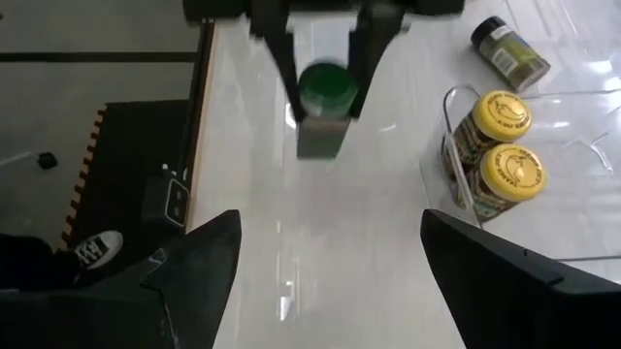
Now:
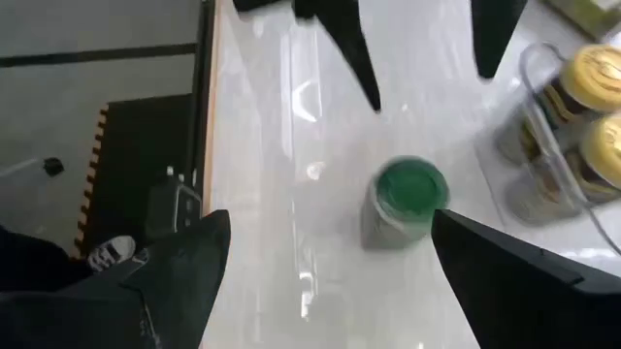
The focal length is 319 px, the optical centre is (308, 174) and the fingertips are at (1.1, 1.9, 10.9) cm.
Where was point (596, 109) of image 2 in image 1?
[495, 138]
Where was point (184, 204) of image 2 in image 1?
[175, 194]
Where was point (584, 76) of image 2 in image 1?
[486, 113]
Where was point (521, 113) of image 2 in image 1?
[448, 139]
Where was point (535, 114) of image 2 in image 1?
[450, 142]
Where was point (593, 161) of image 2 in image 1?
[486, 179]
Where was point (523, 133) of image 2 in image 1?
[447, 155]
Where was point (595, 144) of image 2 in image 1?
[488, 166]
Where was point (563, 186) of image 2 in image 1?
[466, 202]
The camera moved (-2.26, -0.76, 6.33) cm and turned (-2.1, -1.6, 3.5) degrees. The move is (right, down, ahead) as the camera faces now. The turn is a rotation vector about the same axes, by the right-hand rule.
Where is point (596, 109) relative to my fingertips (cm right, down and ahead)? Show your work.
In image 1: (495, 138)
Lens distortion: small
Without the rotation = (495, 138) rotated by (2.1, 1.6, -3.5) degrees = (505, 113)
Disparity in x = 505 - 596 = -91 px
Pixels from centre = 505 - 308 = 197 px
Depth = (focal length · move right - pixels from centre · move ahead) / disparity = (319 · (-2.26) - 197 · 6.33) / (-91) = (-720.94 - 1247.01) / (-91) = -1967.95 / (-91) = 21.6 cm
Right of the camera ≈ 19.8 cm
Down from the camera ≈ -4.5 cm
Offset = (right, down, depth) - fingertips = (19.8, -4.5, 21.6) - (1.1, 1.9, 10.9) = (18.7, -6.4, 10.7) cm
If I closed now, would that point be between the fingertips? no
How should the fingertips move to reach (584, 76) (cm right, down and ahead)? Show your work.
In image 1: (486, 113)
Lens distortion: small
Without the rotation = (486, 113) rotated by (2.1, 1.6, -3.5) degrees = (495, 88)
Disparity in x = 495 - 584 = -89 px
Pixels from centre = 495 - 308 = 187 px
Depth = (focal length · move right - pixels from centre · move ahead) / disparity = (319 · (-2.26) - 187 · 6.33) / (-89) = (-720.94 - 1183.71) / (-89) = -1904.65 / (-89) = 21.4 cm
Right of the camera ≈ 18.8 cm
Down from the camera ≈ -6.7 cm
Offset = (right, down, depth) - fingertips = (18.8, -6.7, 21.4) - (1.1, 1.9, 10.9) = (17.7, -8.6, 10.5) cm
If I closed now, would that point be between the fingertips? no
